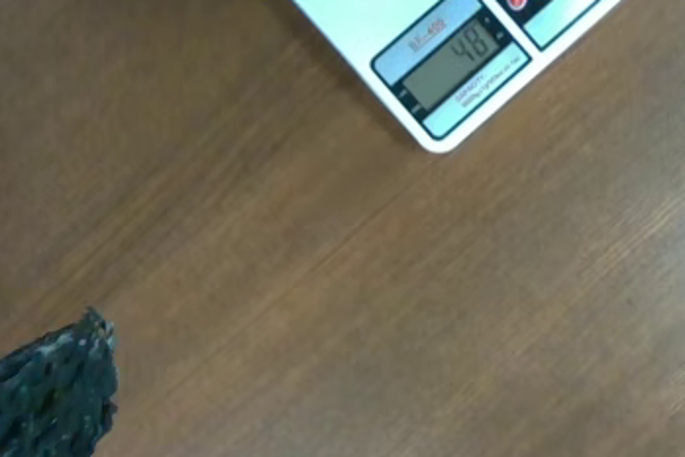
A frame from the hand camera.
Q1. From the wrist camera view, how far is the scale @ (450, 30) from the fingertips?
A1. Approximately 10.1 in.

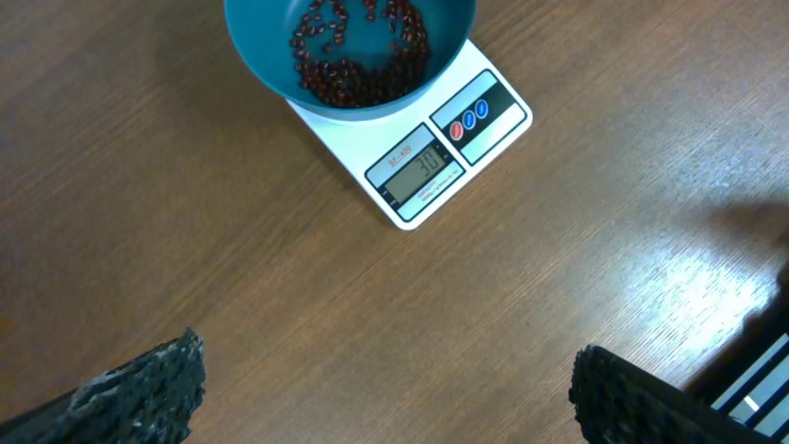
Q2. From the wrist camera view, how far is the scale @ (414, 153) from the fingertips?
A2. Approximately 10.1 in.

